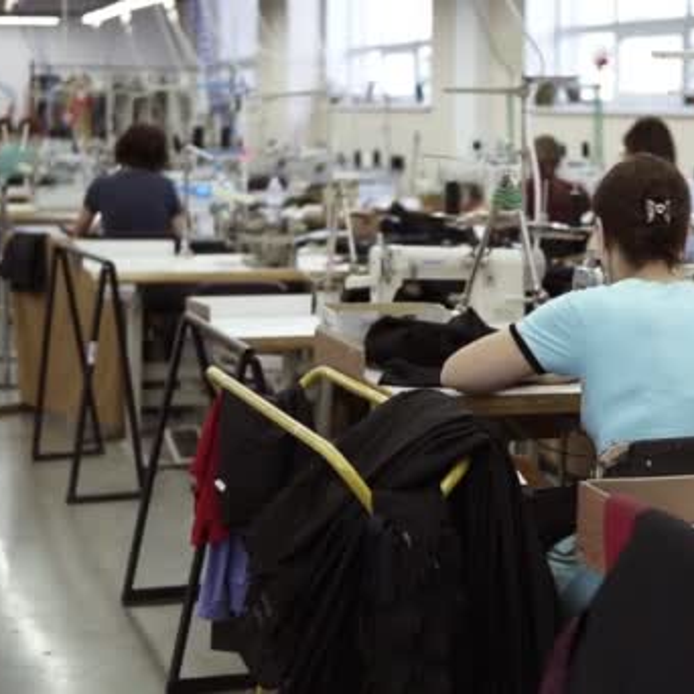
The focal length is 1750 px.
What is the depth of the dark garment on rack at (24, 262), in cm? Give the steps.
Opposite edges: (24, 231), (24, 292)
True size ≈ 21.7 cm
Apparent size = 292 − 231 = 61 px
Distance = focal length × true size ÷ apparent size = 1750 × 21.7 ÷ 61 = 622.5 cm
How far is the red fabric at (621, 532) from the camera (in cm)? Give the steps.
Opposite edges: (638, 503), (605, 570)
True size ≈ 8.2 cm
Apparent size = √((638 − 605)² + (570 − 503)²) = 75 px
Distance = focal length × true size ÷ apparent size = 1750 × 8.2 ÷ 75 = 191.3 cm
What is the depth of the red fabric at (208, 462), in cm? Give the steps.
Opposite edges: (212, 400), (212, 543)
True size ≈ 23.9 cm
Apparent size = 543 − 400 = 143 px
Distance = focal length × true size ÷ apparent size = 1750 × 23.9 ÷ 143 = 292.5 cm
